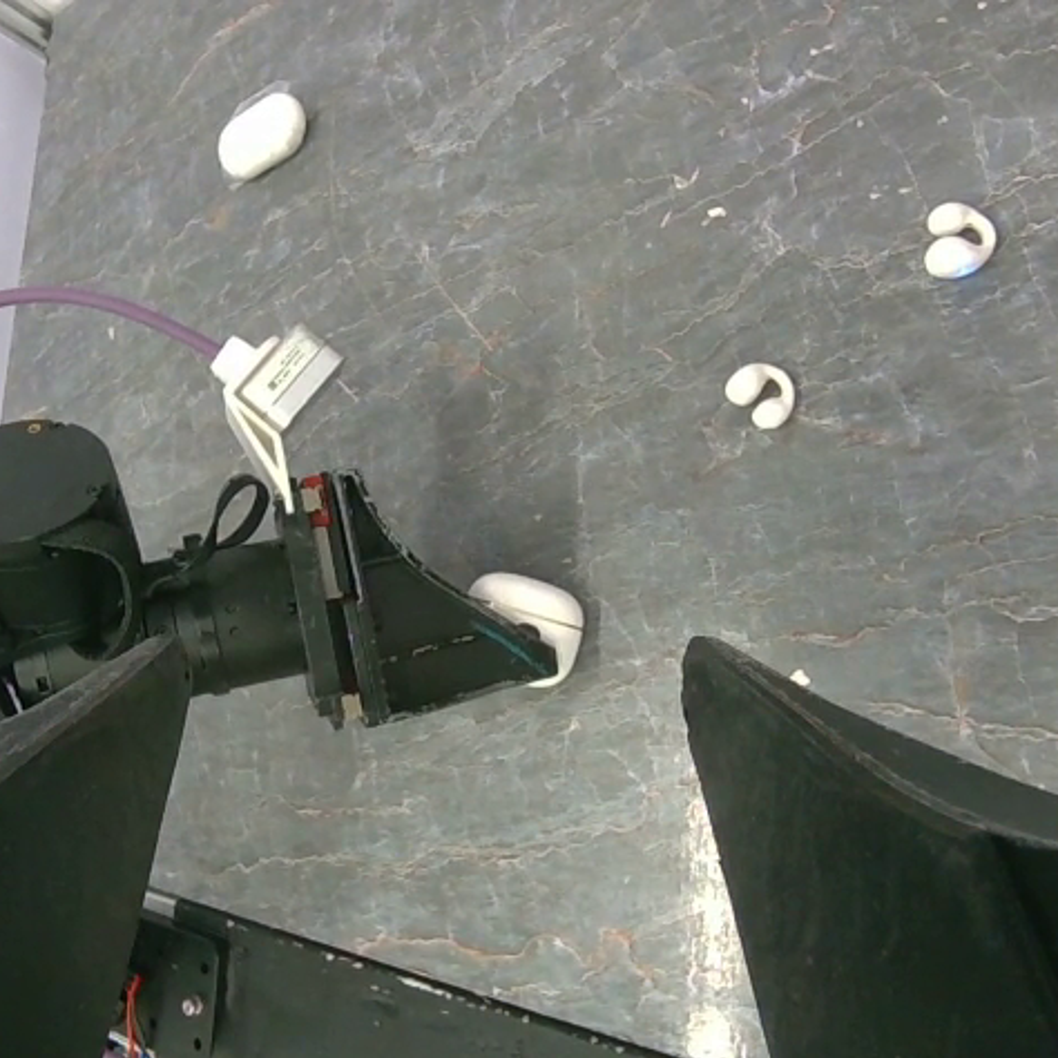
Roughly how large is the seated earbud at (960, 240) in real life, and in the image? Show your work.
True span ≈ 2.7 cm
Endpoints: (960, 204), (960, 277)
Apparent span = 277 - 204 = 73 px
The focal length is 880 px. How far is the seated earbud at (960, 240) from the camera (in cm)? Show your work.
Depth = focal length * true span / apparent span = 880 * 2.7 / 73 = 32.5 cm
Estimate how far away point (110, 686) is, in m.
0.119
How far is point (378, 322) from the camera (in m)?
0.489
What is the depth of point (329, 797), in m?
0.460
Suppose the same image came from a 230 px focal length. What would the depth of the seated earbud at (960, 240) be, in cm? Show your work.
Depth = focal length * true span / apparent span = 230 * 2.7 / 73 = 8.5 cm
